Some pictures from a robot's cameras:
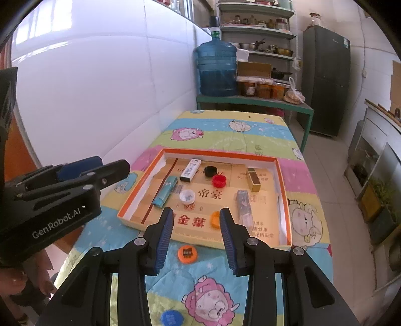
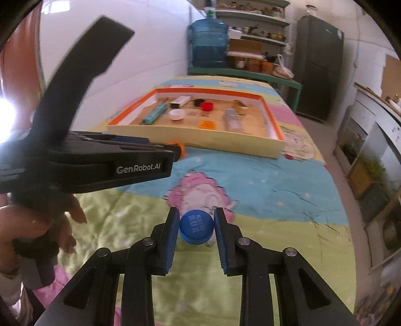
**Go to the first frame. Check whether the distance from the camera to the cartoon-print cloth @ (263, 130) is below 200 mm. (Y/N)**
N.

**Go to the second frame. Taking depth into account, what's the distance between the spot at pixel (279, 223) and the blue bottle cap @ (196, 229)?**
The direct distance between the spot at pixel (279, 223) and the blue bottle cap @ (196, 229) works out to 93 mm.

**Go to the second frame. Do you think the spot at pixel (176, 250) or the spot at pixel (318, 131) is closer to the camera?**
Of the spot at pixel (176, 250) and the spot at pixel (318, 131), the shallower in depth is the spot at pixel (176, 250).

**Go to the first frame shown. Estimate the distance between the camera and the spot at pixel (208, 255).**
The distance from the camera to the spot at pixel (208, 255) is 219 mm.

